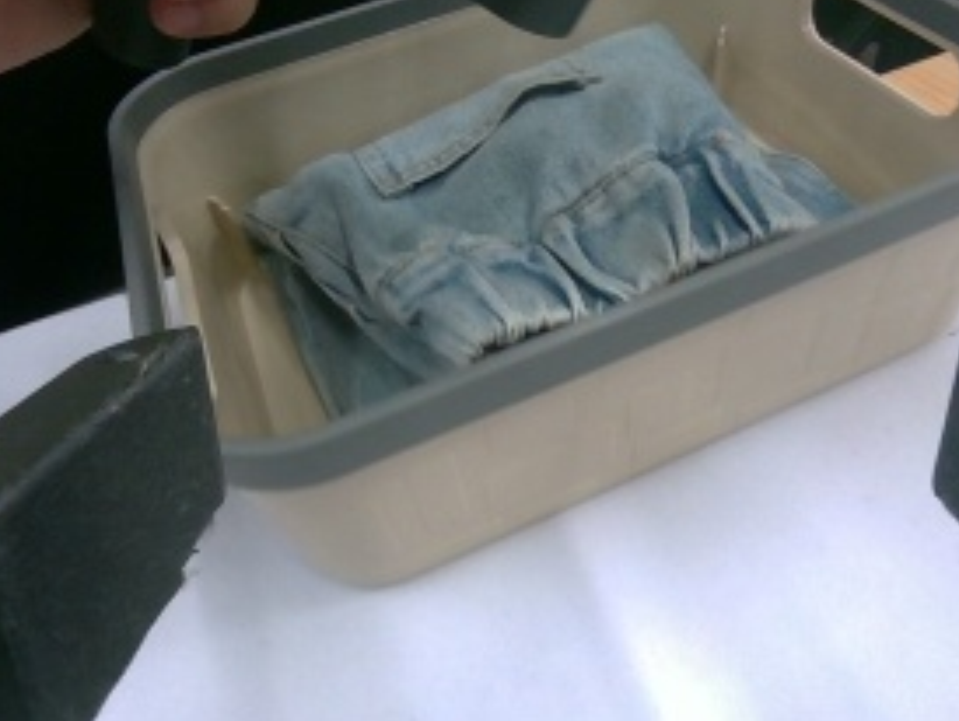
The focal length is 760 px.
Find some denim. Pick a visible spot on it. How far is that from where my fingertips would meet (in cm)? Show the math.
Where the fingertips would meet: at (584, 414), depth ~ 11.2 cm
Denim: at (582, 183), depth ~ 24.5 cm
Forward = object depth - fingertip depth = 24.5 - 11.2 = 13.3 cm
Right of the fingertips ~ 1.0 cm
Down from the fingertips ~ -6.7 cm
Straight-line distance = sqrt(forward**2 + right**2 + down**2) = sqrt(13.3**2 + 1.0**2 + (-6.7)**2) = 14.9 cm
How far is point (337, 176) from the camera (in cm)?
27.7
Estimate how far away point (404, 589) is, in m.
0.233
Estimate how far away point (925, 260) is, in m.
0.219
